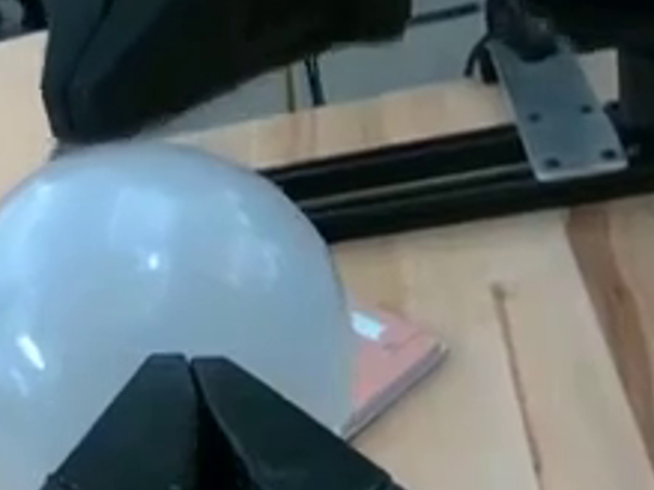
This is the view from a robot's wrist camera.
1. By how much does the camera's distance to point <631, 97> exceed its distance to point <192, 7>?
Point <631, 97> sits 17.8 in further back.
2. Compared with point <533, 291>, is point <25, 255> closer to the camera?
Yes.
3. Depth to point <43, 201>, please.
The depth is 4.9 in.
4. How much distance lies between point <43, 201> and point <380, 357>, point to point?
It's about 15.8 in.
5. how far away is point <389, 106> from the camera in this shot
Around 28.7 in.
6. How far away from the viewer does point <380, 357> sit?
20.3 in or so.
